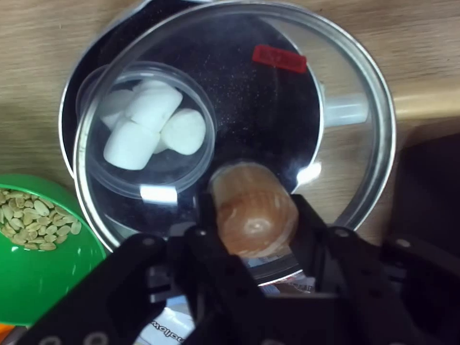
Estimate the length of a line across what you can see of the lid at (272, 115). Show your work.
Actual size ~ 15.9 cm
Opposite edges: (77, 133), (392, 105)
Size in the image = sqrt((392 - 77)**2 + (133 - 105)**2) = 316 px
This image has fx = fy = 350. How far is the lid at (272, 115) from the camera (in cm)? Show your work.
Depth = focal length * actual size / size in the image = 350 * 15.9 / 316 = 17.6 cm
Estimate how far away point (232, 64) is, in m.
0.173
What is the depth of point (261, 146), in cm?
19.3
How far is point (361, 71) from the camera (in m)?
0.174
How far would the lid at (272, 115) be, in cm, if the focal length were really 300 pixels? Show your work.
Depth = focal length * actual size / size in the image = 300 * 15.9 / 316 = 15.1 cm
